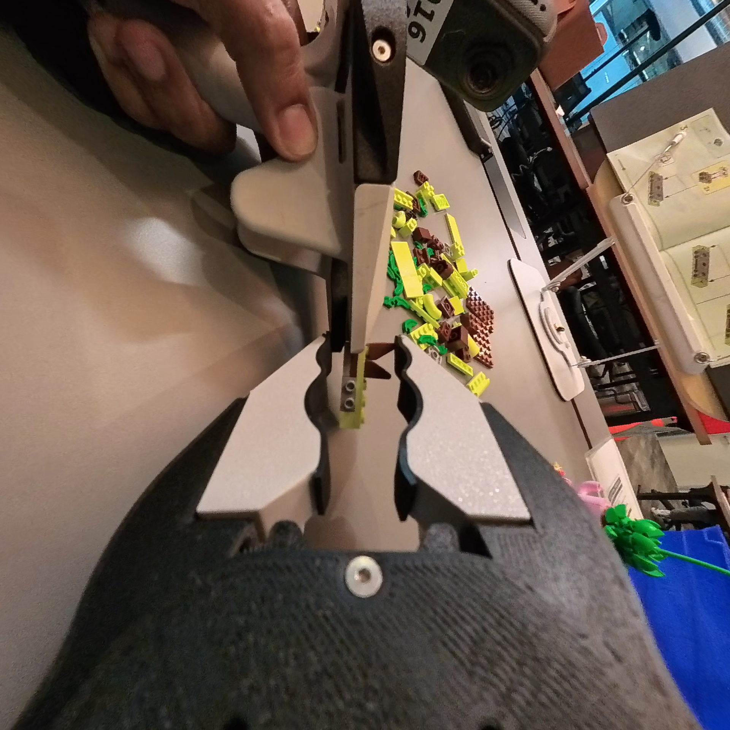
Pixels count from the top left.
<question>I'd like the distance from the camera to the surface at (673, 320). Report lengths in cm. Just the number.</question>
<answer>32.6</answer>
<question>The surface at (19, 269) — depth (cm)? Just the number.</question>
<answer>9.4</answer>
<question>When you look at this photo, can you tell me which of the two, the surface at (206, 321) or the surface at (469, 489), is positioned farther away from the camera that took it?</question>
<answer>surface at (206, 321)</answer>
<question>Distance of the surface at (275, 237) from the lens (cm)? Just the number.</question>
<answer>11.4</answer>
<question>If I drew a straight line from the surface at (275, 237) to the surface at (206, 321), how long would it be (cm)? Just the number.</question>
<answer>4.6</answer>
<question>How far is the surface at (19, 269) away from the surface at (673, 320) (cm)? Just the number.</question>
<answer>49.3</answer>
